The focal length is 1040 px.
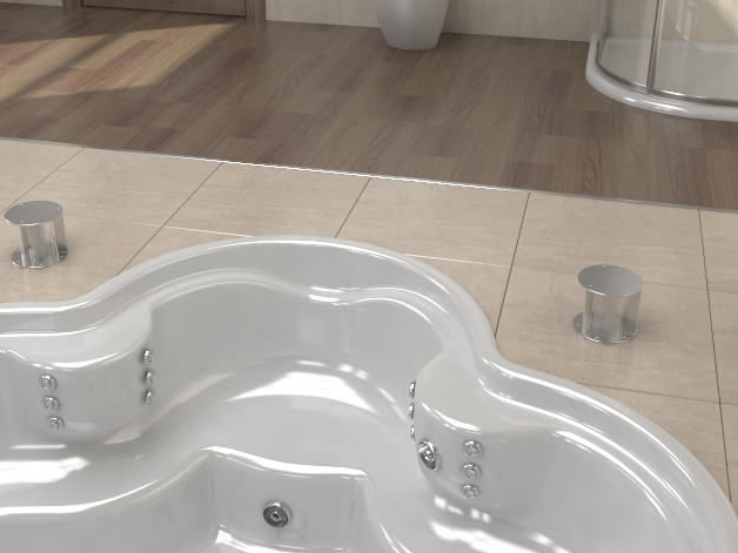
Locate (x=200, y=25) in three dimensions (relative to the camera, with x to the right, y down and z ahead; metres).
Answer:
(-0.80, -1.19, 4.85)

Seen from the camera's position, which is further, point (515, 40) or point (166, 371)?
point (515, 40)

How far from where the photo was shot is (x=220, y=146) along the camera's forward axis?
11.6 ft

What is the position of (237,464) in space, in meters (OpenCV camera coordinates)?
(-0.34, 0.48, 2.71)

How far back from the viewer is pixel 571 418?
7.46ft

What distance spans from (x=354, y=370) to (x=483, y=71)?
1807mm

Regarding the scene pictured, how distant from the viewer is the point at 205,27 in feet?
15.8

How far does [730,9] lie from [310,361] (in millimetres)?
1948

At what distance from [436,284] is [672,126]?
149 centimetres

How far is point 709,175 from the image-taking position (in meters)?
3.33

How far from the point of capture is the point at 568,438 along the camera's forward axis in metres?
2.24

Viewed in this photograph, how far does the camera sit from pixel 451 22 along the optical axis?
186 inches

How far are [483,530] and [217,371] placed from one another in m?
0.90

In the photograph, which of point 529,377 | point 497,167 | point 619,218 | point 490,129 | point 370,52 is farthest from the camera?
point 370,52

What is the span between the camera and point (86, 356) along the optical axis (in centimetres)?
248

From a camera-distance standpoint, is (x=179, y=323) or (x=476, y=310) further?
(x=179, y=323)

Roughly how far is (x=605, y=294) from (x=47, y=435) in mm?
1417

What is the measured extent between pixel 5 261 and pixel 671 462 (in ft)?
5.82

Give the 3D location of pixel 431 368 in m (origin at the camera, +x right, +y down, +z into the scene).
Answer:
(0.15, 0.21, 2.45)

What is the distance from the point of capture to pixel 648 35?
3.80 m

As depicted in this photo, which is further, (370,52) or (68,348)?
(370,52)

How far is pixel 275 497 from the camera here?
2.70 m

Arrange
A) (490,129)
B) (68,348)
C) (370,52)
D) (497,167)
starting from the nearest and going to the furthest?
(68,348)
(497,167)
(490,129)
(370,52)
